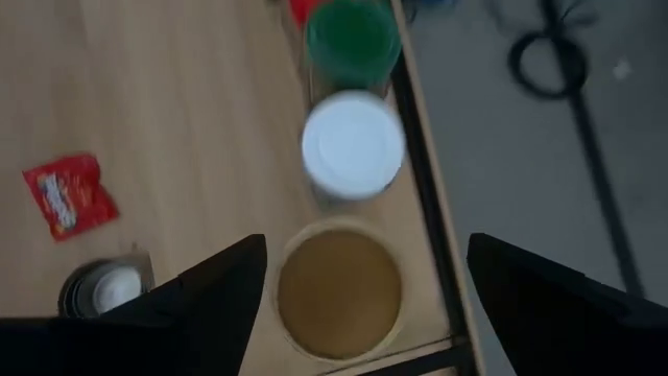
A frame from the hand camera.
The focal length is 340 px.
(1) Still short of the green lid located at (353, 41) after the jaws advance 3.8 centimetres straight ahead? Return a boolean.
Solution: True
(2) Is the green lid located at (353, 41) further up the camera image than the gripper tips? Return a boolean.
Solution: True
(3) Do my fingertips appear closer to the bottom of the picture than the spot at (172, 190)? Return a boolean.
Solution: True
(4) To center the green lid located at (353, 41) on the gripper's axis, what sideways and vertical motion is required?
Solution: Left 0.4 centimetres, up 6.4 centimetres
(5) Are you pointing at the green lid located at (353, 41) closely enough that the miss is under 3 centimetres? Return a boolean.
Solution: False
